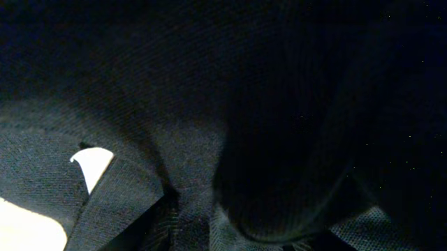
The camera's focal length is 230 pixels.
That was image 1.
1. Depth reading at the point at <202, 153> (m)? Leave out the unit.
0.095
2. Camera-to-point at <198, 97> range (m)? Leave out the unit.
0.085
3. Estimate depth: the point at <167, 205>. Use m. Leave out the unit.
0.085
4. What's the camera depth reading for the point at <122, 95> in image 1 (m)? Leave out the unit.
0.086
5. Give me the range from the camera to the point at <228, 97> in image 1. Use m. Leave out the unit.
0.085
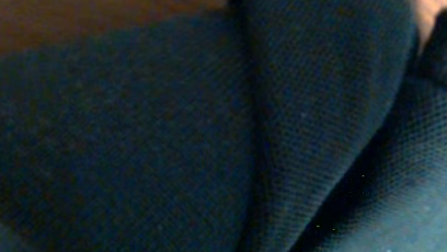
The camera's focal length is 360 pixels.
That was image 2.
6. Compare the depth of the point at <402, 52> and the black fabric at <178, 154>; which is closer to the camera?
black fabric at <178, 154>
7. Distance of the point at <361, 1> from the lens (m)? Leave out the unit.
0.094
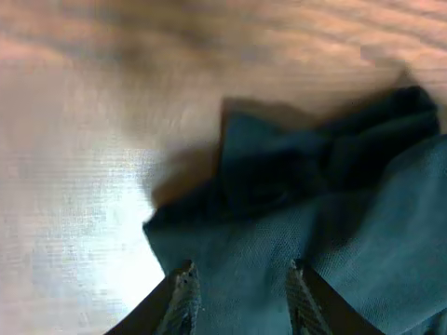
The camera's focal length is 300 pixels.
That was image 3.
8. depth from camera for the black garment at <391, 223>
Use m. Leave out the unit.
0.158
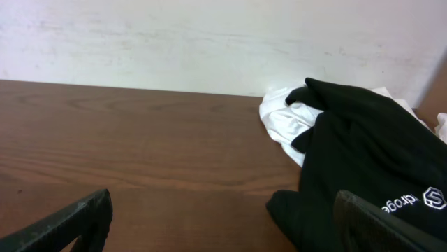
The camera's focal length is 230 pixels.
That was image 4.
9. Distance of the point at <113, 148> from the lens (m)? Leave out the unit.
0.383
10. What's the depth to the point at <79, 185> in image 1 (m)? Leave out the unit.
0.115
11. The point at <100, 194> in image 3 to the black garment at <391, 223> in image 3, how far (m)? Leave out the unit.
0.164
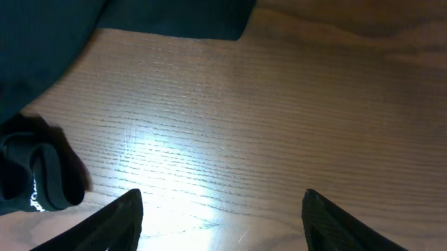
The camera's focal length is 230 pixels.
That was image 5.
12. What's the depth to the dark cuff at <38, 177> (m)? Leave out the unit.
0.198
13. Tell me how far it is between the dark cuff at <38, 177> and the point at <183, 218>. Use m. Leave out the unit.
0.135
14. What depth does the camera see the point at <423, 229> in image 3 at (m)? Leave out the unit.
0.164
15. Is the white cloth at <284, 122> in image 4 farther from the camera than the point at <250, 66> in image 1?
yes
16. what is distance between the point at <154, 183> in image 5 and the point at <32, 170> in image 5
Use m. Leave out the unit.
0.106
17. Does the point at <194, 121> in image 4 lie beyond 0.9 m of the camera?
no
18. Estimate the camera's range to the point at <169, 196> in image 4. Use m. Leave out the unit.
0.305
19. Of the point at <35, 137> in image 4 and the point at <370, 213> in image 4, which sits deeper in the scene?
point at <35, 137> in image 4
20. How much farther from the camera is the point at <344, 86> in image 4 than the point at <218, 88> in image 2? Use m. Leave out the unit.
0.382
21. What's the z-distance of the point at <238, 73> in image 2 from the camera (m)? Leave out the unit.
0.083
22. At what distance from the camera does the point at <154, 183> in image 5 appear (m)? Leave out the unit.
0.214
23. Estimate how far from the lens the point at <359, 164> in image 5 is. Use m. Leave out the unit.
0.211
